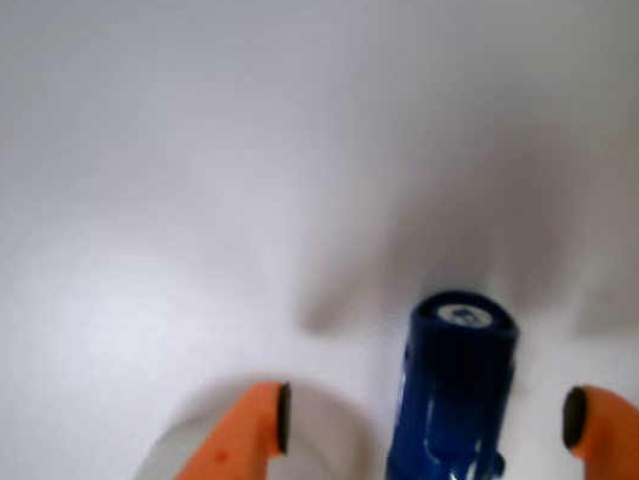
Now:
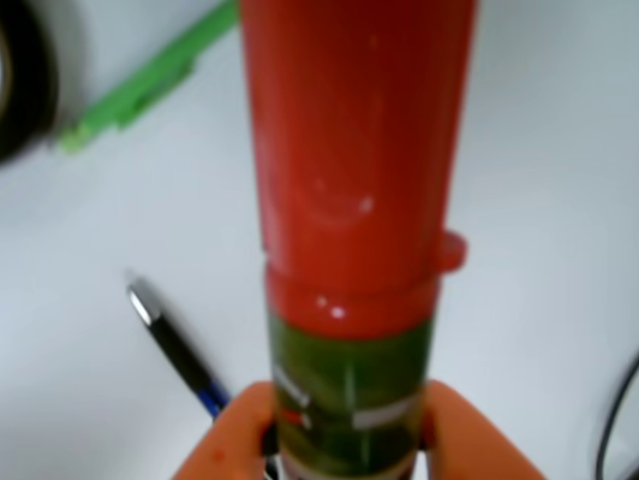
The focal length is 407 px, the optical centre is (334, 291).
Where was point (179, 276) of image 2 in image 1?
out of view
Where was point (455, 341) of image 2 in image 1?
out of view
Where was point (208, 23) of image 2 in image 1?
out of view
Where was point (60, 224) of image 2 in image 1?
out of view
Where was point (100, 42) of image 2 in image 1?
out of view
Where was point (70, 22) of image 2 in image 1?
out of view
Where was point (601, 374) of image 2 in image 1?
out of view
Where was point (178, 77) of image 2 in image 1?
out of view
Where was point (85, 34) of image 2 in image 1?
out of view
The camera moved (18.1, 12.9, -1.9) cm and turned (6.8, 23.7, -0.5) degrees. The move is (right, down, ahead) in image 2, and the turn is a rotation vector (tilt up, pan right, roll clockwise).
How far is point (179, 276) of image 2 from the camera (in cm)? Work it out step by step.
In image 1: out of view, so can't triangulate
Depth by eye ≈ 17.9 cm
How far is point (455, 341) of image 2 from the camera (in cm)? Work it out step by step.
In image 1: out of view, so can't triangulate
Depth by eye ≈ 25.2 cm
